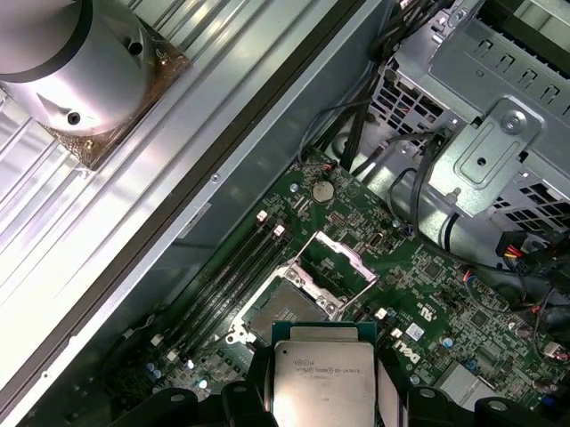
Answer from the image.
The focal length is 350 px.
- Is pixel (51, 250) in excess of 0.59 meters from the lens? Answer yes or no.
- No.
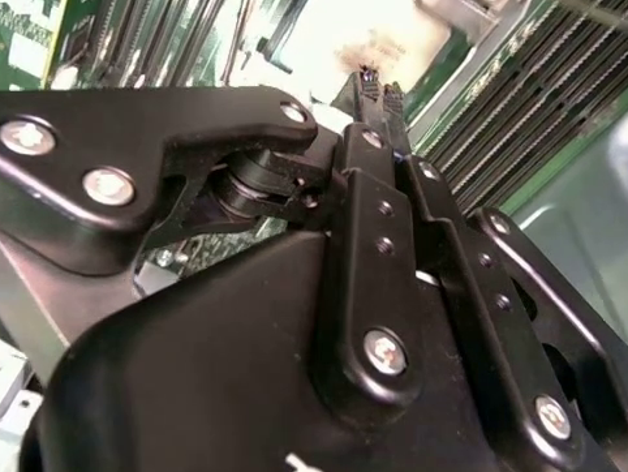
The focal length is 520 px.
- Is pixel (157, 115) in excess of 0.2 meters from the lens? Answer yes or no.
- No.
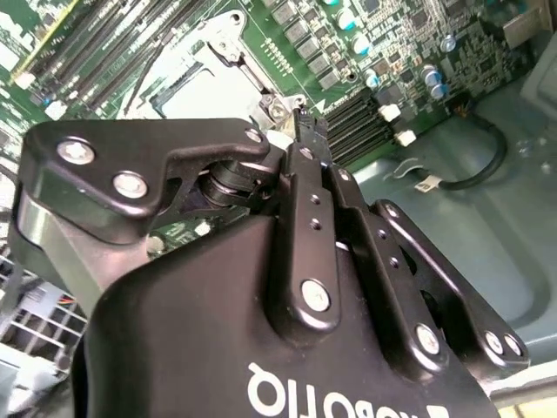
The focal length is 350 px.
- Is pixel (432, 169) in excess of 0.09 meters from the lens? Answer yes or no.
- Yes.
